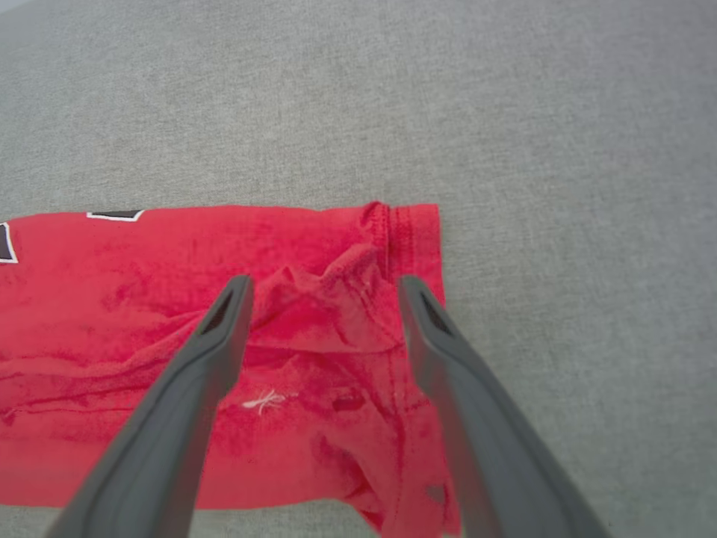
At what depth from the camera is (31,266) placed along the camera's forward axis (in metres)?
0.18

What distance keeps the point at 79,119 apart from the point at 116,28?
0.09 m

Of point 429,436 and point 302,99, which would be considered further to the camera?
point 302,99

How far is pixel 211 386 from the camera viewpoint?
7.5 centimetres

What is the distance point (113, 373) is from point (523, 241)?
0.661 ft

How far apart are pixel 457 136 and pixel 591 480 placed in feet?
0.52

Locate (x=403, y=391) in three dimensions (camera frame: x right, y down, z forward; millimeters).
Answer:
(18, 50, 151)

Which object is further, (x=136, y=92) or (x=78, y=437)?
(x=136, y=92)

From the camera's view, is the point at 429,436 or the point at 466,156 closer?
the point at 429,436

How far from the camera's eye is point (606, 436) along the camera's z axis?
14.9 cm

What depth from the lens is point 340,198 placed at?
182 mm

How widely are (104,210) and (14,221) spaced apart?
0.184 feet

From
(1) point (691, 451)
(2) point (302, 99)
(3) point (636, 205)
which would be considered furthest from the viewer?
(2) point (302, 99)

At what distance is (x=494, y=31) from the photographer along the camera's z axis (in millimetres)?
204

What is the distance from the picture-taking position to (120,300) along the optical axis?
0.17 m

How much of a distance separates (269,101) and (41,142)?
166 millimetres

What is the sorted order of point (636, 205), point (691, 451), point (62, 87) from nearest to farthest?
point (691, 451), point (636, 205), point (62, 87)

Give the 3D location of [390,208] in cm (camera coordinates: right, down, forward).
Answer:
(1.5, -2.9, 17.5)

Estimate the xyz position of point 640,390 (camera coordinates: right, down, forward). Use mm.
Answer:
(110, 48, 151)

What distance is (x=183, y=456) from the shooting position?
0.198 feet

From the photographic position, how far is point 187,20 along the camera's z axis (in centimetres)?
24.2

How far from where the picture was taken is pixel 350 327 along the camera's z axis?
0.512 ft

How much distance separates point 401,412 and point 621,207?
131 millimetres
